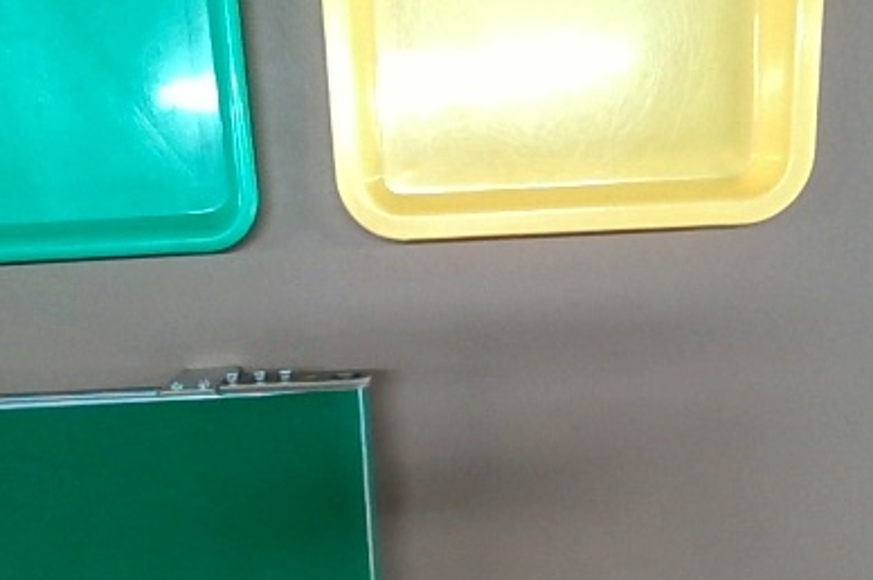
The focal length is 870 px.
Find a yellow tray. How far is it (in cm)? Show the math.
Position in the image: (577, 73)
Opposite edges: (329, 55), (820, 55)
Size in the image = 820 - 329 = 491 px
Real size ≈ 26.5 cm
Distance from the camera = focal length × real size / size in the image = 870 × 26.5 / 491 = 47.0 cm
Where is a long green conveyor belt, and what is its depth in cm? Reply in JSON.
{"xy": [25, 531], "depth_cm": 49.0}
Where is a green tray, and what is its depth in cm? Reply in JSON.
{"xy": [3, 73], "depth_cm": 49.4}
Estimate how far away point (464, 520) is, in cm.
56.2
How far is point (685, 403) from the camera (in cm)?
54.2
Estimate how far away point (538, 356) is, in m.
0.535
